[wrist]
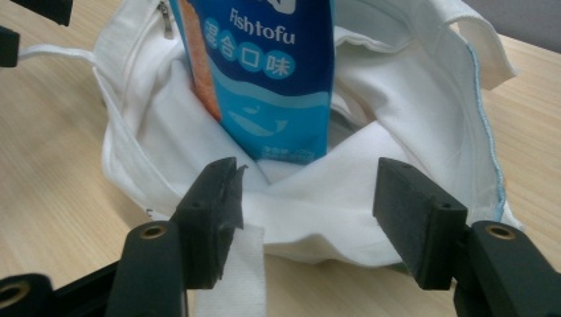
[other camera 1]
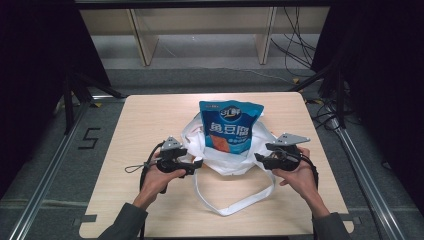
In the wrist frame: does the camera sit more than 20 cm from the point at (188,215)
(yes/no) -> No.
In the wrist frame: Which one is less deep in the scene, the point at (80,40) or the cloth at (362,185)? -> The cloth at (362,185).
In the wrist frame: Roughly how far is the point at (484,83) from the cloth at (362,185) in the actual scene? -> 19 cm.
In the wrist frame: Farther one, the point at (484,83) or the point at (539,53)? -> The point at (539,53).
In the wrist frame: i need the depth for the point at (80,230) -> 19 cm.
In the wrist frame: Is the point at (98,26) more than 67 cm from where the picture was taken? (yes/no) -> No.
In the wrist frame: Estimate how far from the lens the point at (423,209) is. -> 7 cm.
